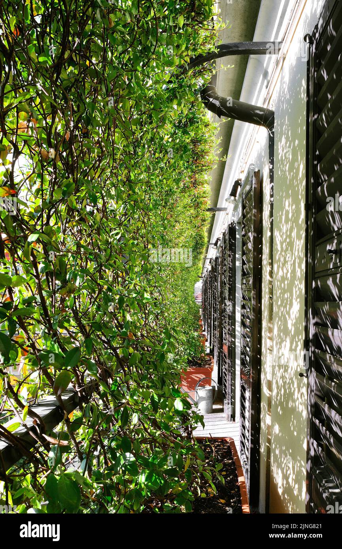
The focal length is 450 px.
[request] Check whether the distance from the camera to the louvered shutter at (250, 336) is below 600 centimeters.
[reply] Yes.
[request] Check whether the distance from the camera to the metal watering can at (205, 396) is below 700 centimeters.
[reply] Yes.
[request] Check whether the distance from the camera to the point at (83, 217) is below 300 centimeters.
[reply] Yes.
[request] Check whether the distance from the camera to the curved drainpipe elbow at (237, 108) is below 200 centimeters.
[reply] No.
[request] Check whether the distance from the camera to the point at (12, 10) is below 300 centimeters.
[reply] Yes.
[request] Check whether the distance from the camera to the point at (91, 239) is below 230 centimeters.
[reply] Yes.
